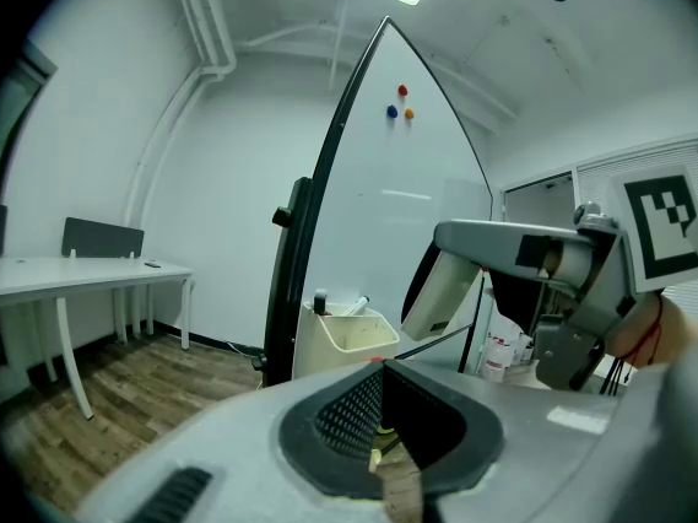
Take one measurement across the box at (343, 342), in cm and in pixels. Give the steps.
Real size ≈ 14.2 cm
Endpoints: (295, 341), (397, 345)
Size in pixels = √((397 − 295)² + (345 − 341)²) = 102 px
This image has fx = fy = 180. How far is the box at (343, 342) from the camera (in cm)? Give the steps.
Distance = focal length × real size ÷ size in pixels = 180 × 14.2 ÷ 102 = 25.1 cm
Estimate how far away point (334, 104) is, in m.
1.58
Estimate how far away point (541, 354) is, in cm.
10.5
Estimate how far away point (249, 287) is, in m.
1.52
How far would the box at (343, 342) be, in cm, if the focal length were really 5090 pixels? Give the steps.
Distance = focal length × real size ÷ size in pixels = 5090 × 14.2 ÷ 102 = 708.6 cm
